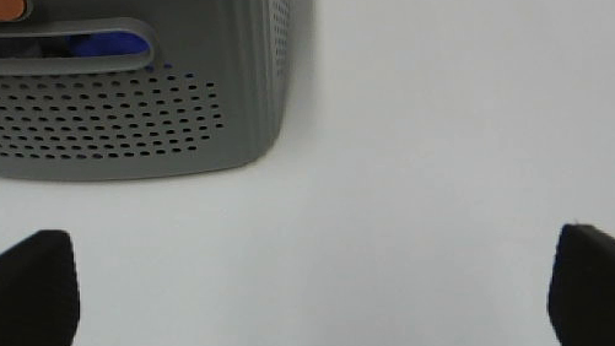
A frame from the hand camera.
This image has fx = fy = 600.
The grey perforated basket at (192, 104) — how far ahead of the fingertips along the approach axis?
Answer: 9.6 inches.
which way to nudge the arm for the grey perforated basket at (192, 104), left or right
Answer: Left.
